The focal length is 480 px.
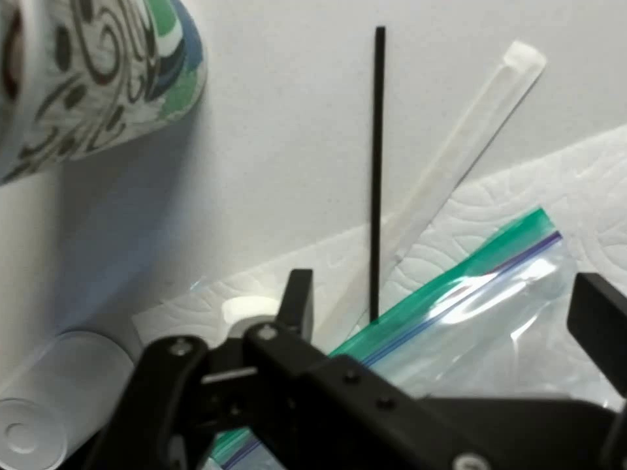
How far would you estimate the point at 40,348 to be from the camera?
0.813 ft

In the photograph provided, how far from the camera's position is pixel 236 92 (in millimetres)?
198

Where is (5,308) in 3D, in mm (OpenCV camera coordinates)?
(-149, 36, 245)

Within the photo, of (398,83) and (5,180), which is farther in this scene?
(398,83)

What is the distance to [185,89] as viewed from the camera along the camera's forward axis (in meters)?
0.180

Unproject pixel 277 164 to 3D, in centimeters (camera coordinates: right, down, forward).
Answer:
(-1.5, -2.9, 20.2)

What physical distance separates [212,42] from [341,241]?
9.6 centimetres

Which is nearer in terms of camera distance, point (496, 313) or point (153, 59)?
point (153, 59)

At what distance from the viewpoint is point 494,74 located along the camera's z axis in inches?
7.02

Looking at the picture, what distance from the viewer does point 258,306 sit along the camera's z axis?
8.65 inches

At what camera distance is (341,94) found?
0.190m

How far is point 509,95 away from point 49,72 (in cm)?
15.2

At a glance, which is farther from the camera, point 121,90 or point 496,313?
point 496,313

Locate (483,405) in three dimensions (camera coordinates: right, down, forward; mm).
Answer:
(33, 33, 91)

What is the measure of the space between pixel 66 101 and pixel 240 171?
0.103 metres

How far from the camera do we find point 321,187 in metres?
0.201

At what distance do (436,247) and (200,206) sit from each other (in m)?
0.104

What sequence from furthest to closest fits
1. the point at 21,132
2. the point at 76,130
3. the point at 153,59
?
the point at 153,59 > the point at 76,130 > the point at 21,132

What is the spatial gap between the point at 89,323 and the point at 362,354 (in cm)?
13.3

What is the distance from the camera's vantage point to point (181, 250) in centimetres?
22.1

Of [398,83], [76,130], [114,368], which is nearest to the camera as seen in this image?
[76,130]

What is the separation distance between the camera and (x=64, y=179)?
22.1 cm

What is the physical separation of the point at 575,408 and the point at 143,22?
14.3cm
